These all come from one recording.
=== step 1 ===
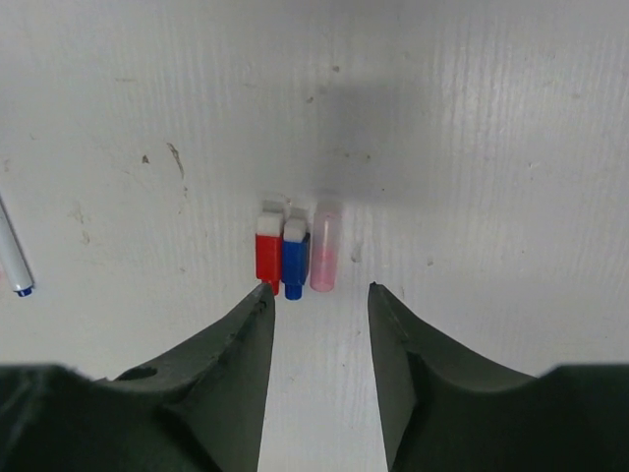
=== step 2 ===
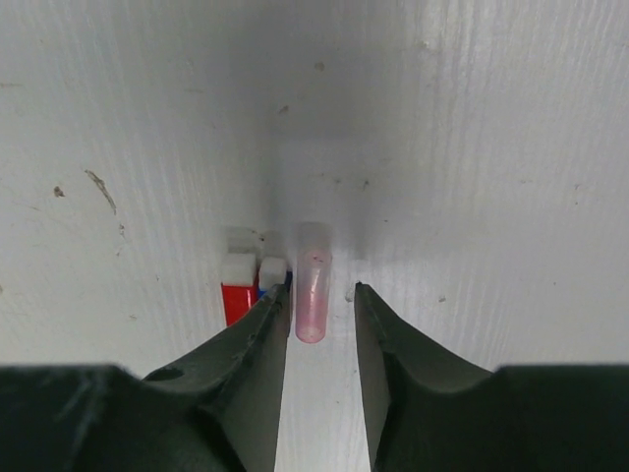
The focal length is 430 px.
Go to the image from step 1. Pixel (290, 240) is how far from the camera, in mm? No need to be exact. 200
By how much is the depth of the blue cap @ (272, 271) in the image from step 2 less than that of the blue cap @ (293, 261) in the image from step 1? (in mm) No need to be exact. 47
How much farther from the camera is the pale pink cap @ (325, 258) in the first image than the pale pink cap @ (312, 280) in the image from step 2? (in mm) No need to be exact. 48
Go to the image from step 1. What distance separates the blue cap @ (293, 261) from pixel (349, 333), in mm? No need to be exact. 56
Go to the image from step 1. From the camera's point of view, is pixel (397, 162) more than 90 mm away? yep
